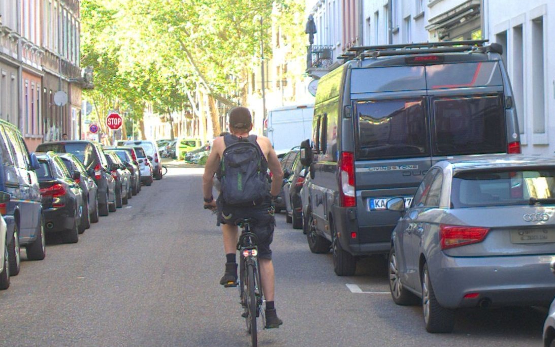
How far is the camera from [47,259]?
76.9 feet

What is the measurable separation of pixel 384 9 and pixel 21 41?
1193 cm

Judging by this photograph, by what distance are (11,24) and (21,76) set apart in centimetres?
361

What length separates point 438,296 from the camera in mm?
14453

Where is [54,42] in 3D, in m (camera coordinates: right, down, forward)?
(-8.70, -5.05, 67.72)

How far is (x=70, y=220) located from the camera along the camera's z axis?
2689cm

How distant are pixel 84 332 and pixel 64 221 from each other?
42.5 feet

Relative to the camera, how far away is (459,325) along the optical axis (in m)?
14.1

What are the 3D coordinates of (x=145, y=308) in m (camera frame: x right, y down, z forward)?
(-1.21, 1.23, 16.02)

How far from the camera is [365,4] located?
215ft

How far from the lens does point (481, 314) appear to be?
46.4 ft

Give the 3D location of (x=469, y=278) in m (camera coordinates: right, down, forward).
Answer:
(1.51, 0.82, 13.71)

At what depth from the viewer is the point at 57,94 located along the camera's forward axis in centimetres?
6819

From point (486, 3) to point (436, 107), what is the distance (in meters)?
15.4

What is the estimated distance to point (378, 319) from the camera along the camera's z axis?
15465mm

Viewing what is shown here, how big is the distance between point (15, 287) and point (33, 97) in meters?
41.3

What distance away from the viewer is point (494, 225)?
13804mm
